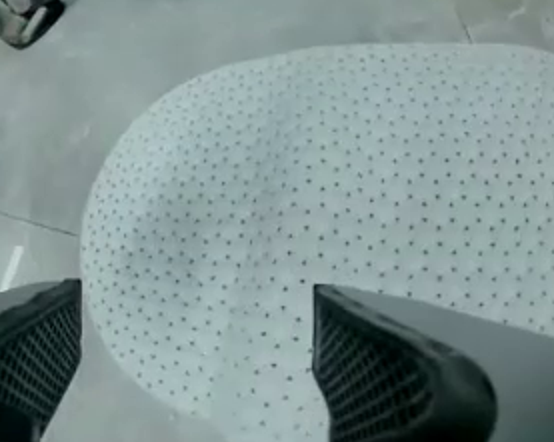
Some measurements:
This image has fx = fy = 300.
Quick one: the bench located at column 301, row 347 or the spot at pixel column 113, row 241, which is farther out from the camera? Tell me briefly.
I can't spot any bench.
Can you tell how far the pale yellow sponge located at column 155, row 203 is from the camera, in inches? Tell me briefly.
I can't spot any pale yellow sponge.
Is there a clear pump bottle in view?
no
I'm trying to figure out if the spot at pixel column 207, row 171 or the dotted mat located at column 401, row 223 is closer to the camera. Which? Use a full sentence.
The nearer to the camera, of the spot at pixel column 207, row 171 and the dotted mat located at column 401, row 223, is the dotted mat located at column 401, row 223.
